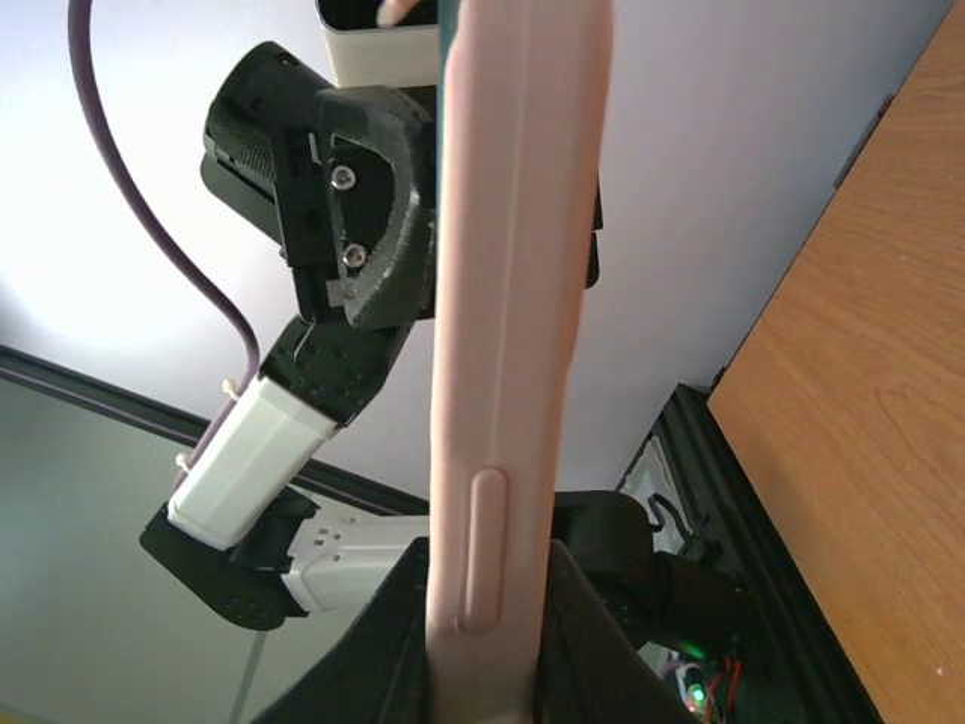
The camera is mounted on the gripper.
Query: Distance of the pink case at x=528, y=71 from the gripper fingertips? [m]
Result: Approx. 0.073m
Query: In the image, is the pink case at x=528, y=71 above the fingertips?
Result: Yes
